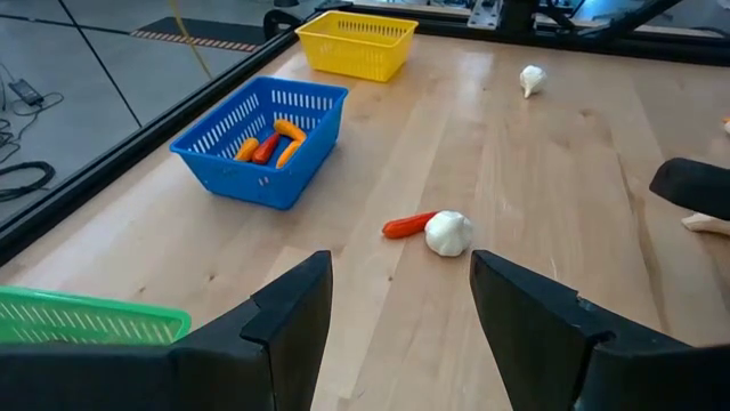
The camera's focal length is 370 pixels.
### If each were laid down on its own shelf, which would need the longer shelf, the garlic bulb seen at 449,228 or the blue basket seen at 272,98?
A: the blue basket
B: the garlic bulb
A

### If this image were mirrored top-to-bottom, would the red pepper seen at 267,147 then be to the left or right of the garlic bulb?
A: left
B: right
A

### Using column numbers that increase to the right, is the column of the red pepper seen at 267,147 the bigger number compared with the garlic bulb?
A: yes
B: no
B

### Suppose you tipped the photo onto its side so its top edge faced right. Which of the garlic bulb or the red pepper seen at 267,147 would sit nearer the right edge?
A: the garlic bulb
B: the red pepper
B

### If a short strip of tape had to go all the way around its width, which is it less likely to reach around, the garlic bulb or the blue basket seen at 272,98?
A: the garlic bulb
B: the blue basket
B

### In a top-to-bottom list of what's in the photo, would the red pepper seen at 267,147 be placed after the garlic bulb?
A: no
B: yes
A

